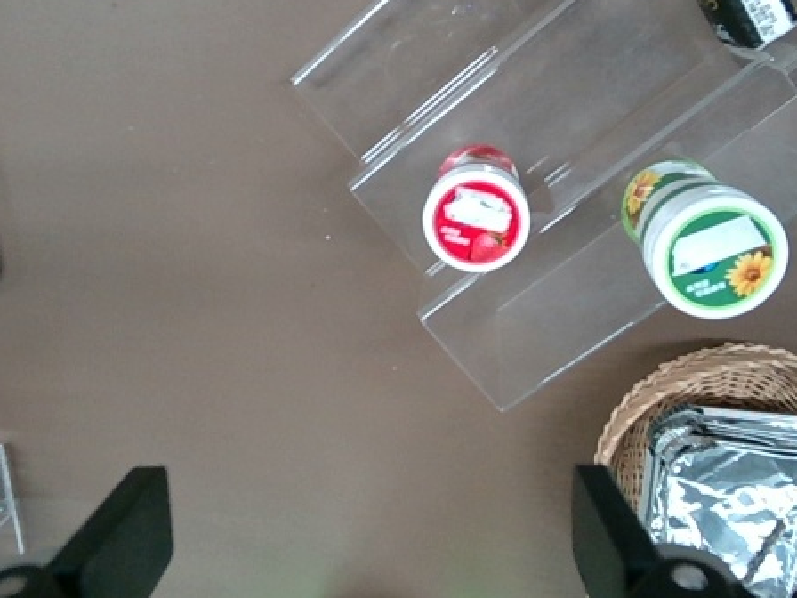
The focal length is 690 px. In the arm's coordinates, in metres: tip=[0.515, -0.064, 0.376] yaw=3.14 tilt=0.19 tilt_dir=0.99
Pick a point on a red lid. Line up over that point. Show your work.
Red lid: pixel (474, 209)
Where the gripper would land: (442, 222)
Offset right in the image ≈ 0.017 m
Offset up in the image ≈ 0.007 m
Image right, in the arm's axes = (cos(yaw), sin(yaw)) = (cos(3.14), sin(3.14)) = (-1.000, 0.002)
Image up, in the arm's axes = (-sin(yaw), cos(yaw)) = (-0.002, -1.000)
Move = offset right · image right + offset up · image up = 0.017 · (-1.000, 0.002) + 0.007 · (-0.002, -1.000) = (-0.017, -0.007) m
New position = tip + move = (0.515, -0.064) + (-0.017, -0.007) = (0.498, -0.071) m
Distance to move = √((-0.017)² + (-0.007)²) = 0.018 m
Lined up to begin with (within 0.02 m)? 0.018 < 0.02, so yes
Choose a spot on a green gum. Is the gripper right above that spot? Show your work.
Green gum: pixel (712, 241)
Where the gripper would land: (442, 222)
Offset right in the image ≈ 0.115 m
Offset up in the image ≈ 0.010 m, after correcting for the viewing angle (in raw pixels, the point is below the landing spot)
Image right, in the arm's axes = (cos(yaw), sin(yaw)) = (cos(3.14), sin(3.14)) = (-1.000, 0.002)
Image up, in the arm's axes = (-sin(yaw), cos(yaw)) = (-0.002, -1.000)
Move = offset right · image right + offset up · image up = 0.115 · (-1.000, 0.002) + 0.010 · (-0.002, -1.000) = (-0.115, -0.010) m
New position = tip + move = (0.515, -0.064) + (-0.115, -0.010) = (0.400, -0.074) m
Distance to move = √((-0.115)² + (-0.010)²) = 0.115 m
Lined up (within 0.02 m)? 0.115 ≥ 0.02, so no
